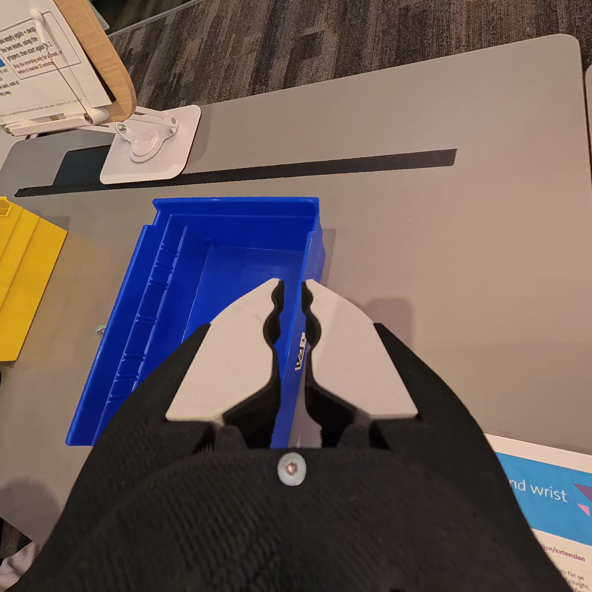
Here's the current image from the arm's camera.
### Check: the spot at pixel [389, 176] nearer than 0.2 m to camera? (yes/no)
no

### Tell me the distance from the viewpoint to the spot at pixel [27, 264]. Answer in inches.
Estimated at 18 in.

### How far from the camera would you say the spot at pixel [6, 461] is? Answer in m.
That's 0.41 m.

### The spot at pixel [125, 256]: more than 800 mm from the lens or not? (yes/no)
no

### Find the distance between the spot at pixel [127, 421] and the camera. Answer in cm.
Somewhere near 6 cm.

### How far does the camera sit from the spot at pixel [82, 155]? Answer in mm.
I'd say 577 mm.

